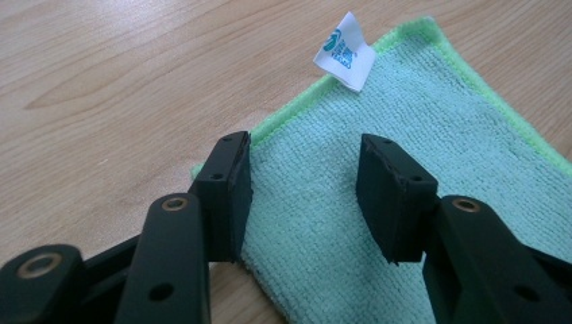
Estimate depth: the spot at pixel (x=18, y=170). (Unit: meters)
0.102 m
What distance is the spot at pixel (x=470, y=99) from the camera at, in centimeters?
12.3 cm
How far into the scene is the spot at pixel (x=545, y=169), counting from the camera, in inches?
4.4 in
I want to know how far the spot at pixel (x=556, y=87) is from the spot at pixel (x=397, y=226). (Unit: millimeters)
142 mm
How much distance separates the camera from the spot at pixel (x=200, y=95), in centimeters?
12.2 cm
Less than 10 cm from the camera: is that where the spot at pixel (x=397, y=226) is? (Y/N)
Y
